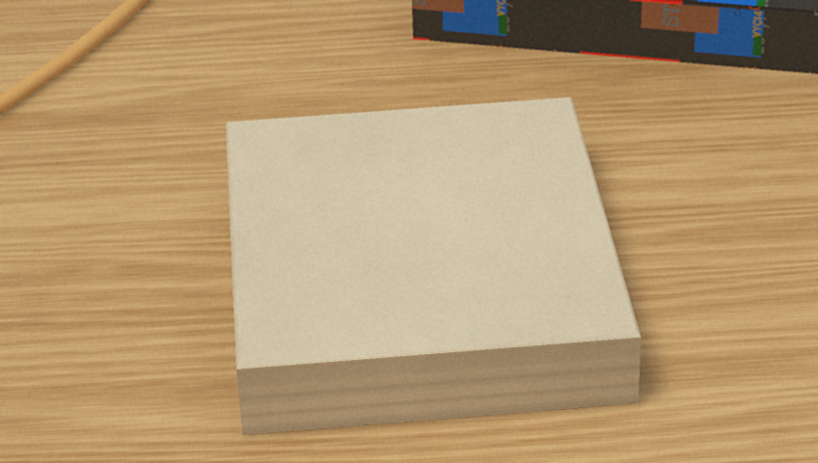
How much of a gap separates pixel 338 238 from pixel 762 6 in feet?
0.551

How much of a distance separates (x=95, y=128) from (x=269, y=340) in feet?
0.477

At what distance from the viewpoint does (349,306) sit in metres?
0.537

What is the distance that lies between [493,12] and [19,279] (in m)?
0.174

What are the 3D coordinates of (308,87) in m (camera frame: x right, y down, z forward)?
(-0.030, -0.043, 0.663)

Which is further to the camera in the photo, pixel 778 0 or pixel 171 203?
pixel 778 0

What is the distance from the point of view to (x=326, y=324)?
53.1 cm

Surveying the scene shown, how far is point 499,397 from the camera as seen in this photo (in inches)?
20.92

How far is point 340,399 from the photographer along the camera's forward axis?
527mm

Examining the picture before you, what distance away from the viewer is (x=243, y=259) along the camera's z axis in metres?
0.554

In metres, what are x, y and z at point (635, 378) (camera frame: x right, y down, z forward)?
(0.054, 0.035, 0.532)

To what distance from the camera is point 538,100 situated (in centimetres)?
61.2

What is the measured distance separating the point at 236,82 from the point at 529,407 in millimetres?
178

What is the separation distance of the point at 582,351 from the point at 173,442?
0.329 ft

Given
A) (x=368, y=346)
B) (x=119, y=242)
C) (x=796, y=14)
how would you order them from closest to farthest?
(x=368, y=346)
(x=119, y=242)
(x=796, y=14)

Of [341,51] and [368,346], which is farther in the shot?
[341,51]

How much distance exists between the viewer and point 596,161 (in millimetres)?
625

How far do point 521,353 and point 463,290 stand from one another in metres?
0.025

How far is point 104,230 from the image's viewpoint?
605 mm

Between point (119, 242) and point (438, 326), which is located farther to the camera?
point (119, 242)

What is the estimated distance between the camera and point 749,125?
2.094ft

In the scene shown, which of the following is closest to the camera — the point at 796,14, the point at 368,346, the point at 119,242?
the point at 368,346

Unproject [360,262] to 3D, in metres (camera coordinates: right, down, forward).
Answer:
(-0.012, 0.008, 0.551)
